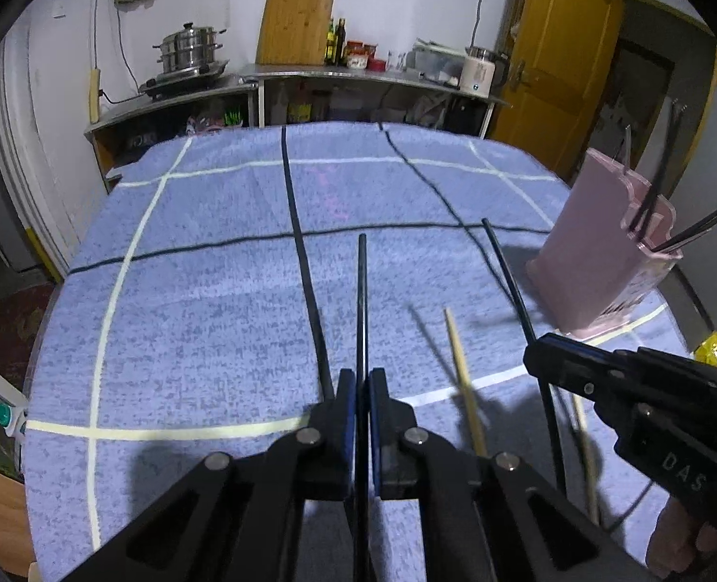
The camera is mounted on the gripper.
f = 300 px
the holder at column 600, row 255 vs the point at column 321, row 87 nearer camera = the holder at column 600, row 255
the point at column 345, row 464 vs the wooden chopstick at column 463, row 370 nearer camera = the point at column 345, row 464
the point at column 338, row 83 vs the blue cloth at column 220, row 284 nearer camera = the blue cloth at column 220, row 284
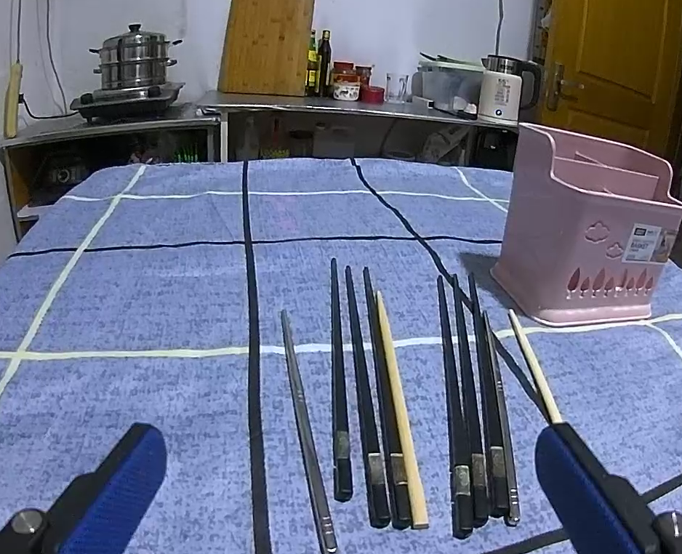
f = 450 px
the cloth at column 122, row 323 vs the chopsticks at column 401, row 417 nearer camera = the chopsticks
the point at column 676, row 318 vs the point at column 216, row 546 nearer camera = the point at column 216, row 546
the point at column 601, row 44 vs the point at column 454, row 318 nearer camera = the point at column 454, row 318
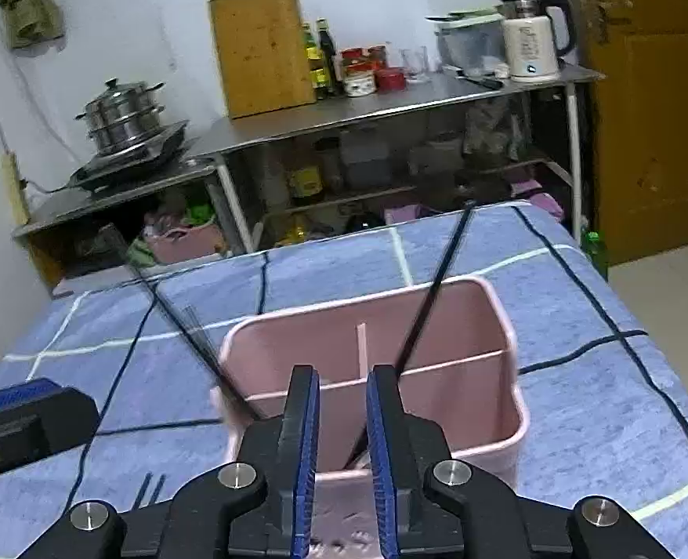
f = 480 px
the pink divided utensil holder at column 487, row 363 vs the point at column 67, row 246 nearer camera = the pink divided utensil holder at column 487, row 363
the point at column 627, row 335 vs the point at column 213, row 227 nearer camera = the point at column 627, row 335
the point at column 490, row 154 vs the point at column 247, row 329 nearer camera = the point at column 247, row 329
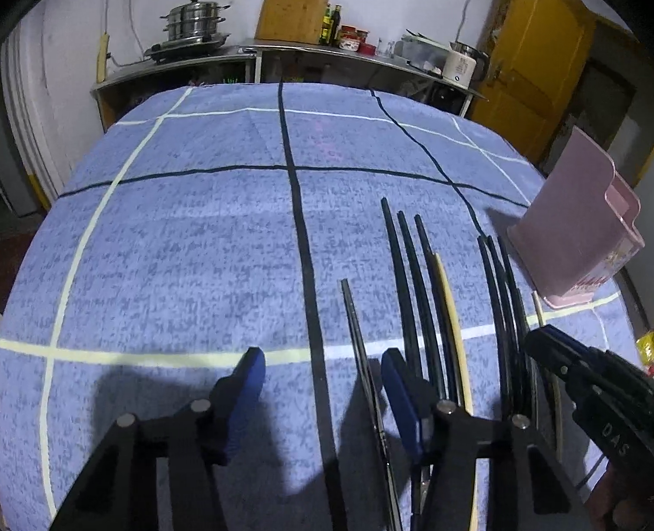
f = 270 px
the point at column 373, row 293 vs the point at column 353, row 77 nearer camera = the point at column 373, row 293
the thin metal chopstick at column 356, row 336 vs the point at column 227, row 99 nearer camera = the thin metal chopstick at column 356, row 336
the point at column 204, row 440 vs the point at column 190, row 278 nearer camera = the point at column 204, row 440
